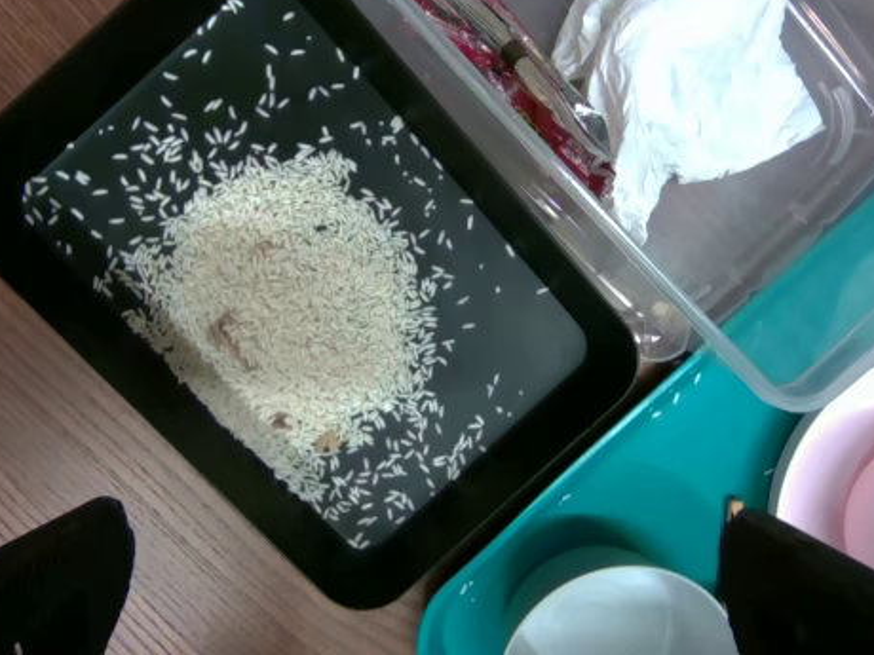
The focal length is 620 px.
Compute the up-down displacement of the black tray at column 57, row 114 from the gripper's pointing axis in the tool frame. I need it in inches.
Up 1.3 inches.
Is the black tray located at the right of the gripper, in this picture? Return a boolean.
False
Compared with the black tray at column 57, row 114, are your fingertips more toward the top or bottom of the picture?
Bottom.
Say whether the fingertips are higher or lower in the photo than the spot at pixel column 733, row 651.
Higher.
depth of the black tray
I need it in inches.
10.8 inches.
